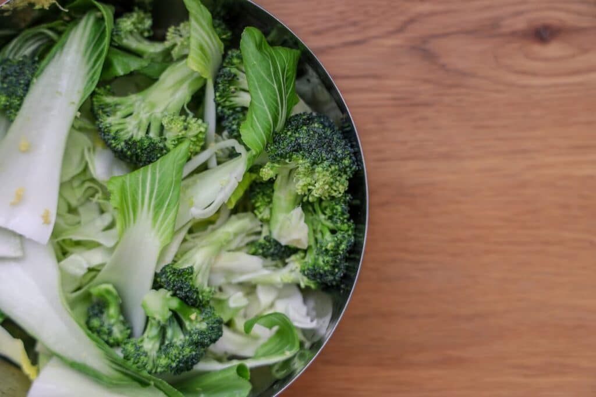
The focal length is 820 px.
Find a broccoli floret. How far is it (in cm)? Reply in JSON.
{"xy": [305, 172], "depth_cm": 43.0}
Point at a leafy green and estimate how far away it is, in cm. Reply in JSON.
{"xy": [143, 228], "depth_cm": 43.6}
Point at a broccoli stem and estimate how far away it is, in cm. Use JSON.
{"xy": [287, 212], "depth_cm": 44.6}
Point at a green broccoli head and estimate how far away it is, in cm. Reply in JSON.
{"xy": [151, 117], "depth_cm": 44.7}
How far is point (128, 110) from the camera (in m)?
0.449
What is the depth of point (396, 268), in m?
0.482
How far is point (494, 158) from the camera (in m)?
0.484
